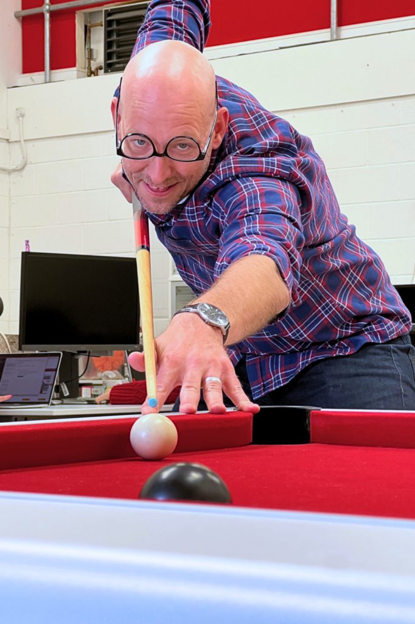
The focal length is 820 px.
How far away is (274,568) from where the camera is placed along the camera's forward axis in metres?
0.39

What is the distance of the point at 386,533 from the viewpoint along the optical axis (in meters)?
0.43

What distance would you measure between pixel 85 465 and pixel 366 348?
108cm

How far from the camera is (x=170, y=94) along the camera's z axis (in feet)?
5.66

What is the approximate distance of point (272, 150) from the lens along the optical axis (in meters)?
1.89

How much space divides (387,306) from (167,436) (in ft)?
3.76

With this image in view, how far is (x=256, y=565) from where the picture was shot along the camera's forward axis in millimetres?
391

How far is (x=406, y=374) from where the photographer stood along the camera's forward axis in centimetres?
213

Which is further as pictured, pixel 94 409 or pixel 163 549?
pixel 94 409

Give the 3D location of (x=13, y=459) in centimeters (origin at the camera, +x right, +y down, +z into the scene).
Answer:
(-28, 21, 117)

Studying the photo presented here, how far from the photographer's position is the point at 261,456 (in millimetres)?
1323

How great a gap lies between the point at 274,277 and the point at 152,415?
459mm

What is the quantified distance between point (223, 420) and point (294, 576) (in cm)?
105

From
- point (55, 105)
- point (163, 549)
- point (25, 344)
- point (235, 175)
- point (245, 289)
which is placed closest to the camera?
point (163, 549)

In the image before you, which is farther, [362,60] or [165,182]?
[362,60]

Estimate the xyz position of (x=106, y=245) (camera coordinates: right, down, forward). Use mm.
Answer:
(-746, -489, 6070)

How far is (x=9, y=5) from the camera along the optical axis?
6465 mm

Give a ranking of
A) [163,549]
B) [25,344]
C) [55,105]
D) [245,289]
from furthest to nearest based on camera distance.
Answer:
[55,105], [25,344], [245,289], [163,549]

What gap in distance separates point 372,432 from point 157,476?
0.85m

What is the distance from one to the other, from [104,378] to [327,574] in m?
4.42

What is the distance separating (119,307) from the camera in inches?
177

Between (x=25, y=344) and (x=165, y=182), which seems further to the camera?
(x=25, y=344)

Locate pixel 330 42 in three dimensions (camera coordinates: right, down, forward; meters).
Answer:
(0.80, -1.75, 5.33)
